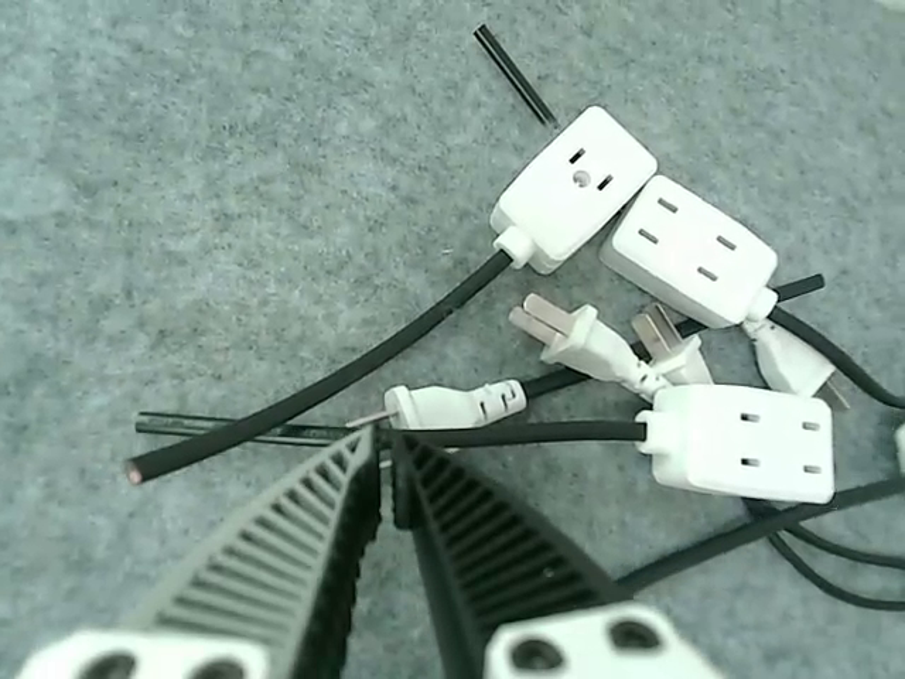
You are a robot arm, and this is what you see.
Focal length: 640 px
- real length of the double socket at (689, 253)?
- 5.7 centimetres end to end.
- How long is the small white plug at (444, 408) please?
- Roughly 4.1 centimetres.
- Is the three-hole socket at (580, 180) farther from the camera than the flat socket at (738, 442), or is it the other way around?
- The three-hole socket is further away.
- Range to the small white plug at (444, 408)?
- Roughly 17.4 centimetres from the viewpoint.
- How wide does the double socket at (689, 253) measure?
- 3.3 centimetres
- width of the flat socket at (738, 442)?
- 3.0 centimetres or so.
